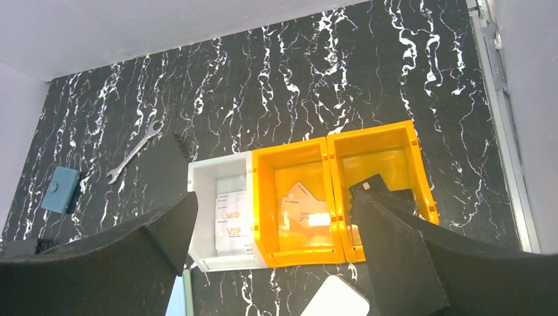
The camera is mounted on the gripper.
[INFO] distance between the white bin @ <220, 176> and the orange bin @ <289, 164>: 0.140 m.
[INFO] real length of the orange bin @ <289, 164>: 0.180 m.
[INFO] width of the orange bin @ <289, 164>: 0.119 m.
